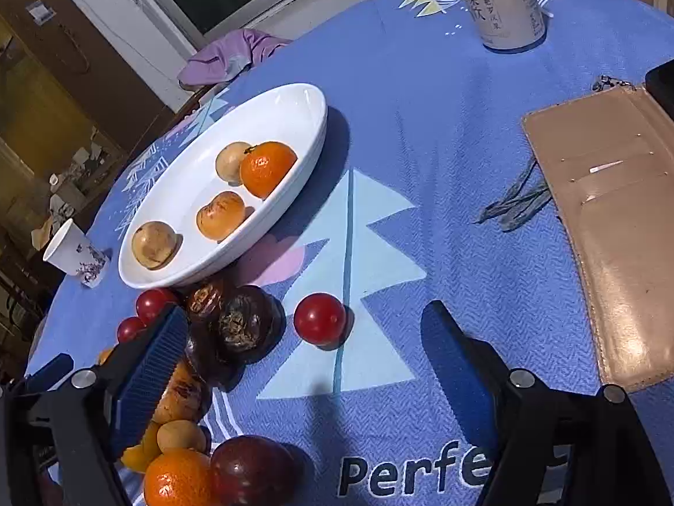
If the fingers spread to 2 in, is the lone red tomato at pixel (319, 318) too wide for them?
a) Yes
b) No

b

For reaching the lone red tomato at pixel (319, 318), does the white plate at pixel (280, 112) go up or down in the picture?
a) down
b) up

a

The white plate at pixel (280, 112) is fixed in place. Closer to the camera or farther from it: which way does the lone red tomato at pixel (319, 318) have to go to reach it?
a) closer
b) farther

b

